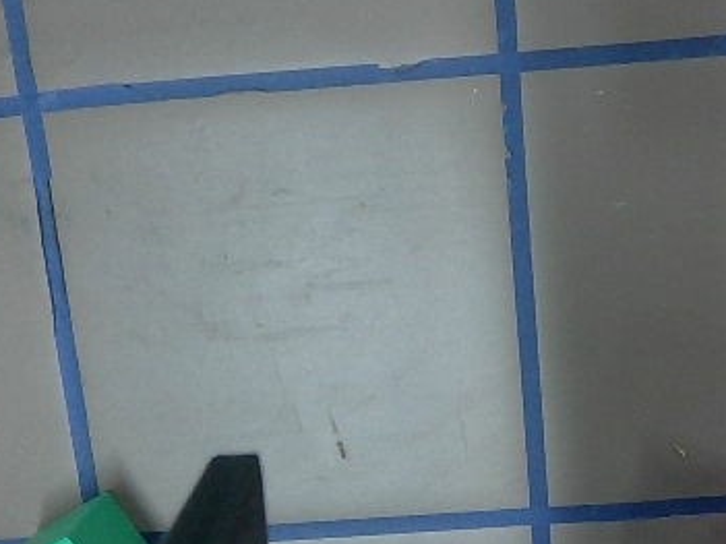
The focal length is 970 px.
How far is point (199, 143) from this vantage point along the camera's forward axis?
491 millimetres

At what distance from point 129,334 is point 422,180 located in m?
0.172

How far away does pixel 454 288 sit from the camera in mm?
489

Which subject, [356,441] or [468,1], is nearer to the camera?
[468,1]

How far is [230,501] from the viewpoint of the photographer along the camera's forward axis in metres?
0.132

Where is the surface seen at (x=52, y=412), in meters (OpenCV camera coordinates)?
(-0.161, 0.073, 0.536)

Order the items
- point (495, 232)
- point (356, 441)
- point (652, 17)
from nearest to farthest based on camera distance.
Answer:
point (652, 17) < point (495, 232) < point (356, 441)

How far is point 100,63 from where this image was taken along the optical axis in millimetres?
489

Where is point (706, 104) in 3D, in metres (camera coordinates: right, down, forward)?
(0.165, -0.081, 0.450)

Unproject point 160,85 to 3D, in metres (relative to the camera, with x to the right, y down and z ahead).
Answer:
(-0.099, -0.092, 0.488)

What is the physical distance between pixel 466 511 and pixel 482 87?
0.730 ft

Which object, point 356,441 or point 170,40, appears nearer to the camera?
point 170,40

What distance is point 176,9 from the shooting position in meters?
0.478

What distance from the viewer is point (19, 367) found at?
532 mm

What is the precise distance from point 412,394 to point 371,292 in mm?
58

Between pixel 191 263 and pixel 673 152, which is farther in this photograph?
pixel 191 263

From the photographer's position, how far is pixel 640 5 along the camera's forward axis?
44.4 cm

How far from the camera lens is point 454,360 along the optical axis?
0.497 metres

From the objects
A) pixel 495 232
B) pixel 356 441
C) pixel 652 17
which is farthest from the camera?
pixel 356 441

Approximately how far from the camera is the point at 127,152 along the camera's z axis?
498 mm

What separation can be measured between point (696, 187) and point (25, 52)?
1.100 feet

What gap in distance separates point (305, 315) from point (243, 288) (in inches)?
1.35

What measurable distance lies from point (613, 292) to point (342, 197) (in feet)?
0.473
